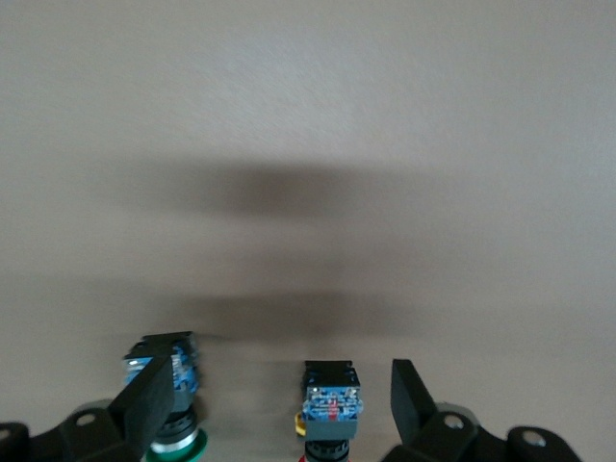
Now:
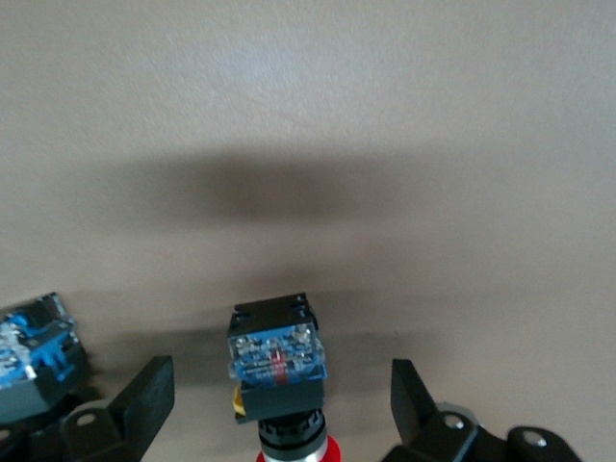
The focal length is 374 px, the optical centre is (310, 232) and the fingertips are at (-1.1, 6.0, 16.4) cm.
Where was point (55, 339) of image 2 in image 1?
[191, 364]
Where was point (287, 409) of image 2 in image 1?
[331, 437]
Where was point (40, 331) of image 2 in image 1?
[186, 359]
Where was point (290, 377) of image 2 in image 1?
[338, 417]
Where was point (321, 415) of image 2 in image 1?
[348, 443]
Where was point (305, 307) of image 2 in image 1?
[353, 373]
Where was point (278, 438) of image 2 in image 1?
[321, 454]
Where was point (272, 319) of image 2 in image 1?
[334, 379]
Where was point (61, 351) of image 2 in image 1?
[193, 371]
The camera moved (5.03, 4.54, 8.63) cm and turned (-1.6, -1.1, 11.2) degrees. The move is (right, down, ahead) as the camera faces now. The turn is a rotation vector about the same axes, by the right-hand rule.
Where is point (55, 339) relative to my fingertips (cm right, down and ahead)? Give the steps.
Match in image 1: (191, 364)
Lens distortion: small
Corrected for the turn = (191, 364) rotated by (1.6, 1.1, -11.2) degrees = (226, 371)
Disparity in x = 226 − 55 = 171 px
Pixels from centre = 226 − 310 = -84 px
Depth = (focal length × move right − pixels from centre × move ahead) ÷ disparity = (374 × 5.03 − (-84) × 8.63) ÷ 171 = (1881.22 − (-724.92)) ÷ 171 = 2606.14 ÷ 171 = 15.2 cm
Right of the camera = (x − centre x) × depth ÷ focal length = (55 − 310) × 15.2 ÷ 374 = -10.4 cm
Down from the camera = (y − centre y) × depth ÷ focal length = (339 − 232) × 15.2 ÷ 374 = 4.3 cm
Offset = (right, down, depth) − fingertips = (-10.4, 4.3, 15.2) − (-1.1, 6.0, 16.4) = (-9.3, -1.7, -1.2) cm
Between the fingers? no
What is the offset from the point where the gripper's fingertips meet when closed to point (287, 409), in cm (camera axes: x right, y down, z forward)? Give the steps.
Match in image 1: (331, 437)
Lens distortion: small
Corrected for the turn = (331, 437) rotated by (1.6, 1.1, -11.2) degrees = (376, 416)
Disparity in x = 376 − 287 = 89 px
Pixels from centre = 376 − 310 = 66 px
Depth = (focal length × move right − pixels from centre × move ahead) ÷ disparity = (374 × 5.03 − 66 × 8.63) ÷ 89 = (1881.22 − 569.58) ÷ 89 = 1311.64 ÷ 89 = 14.7 cm
Right of the camera = (x − centre x) × depth ÷ focal length = (287 − 310) × 14.7 ÷ 374 = -0.9 cm
Down from the camera = (y − centre y) × depth ÷ focal length = (409 − 232) × 14.7 ÷ 374 = 7.0 cm
Offset = (right, down, depth) − fingertips = (-0.9, 7.0, 14.7) − (-1.1, 6.0, 16.4) = (0.2, 1.0, -1.7) cm
Between the fingers? yes
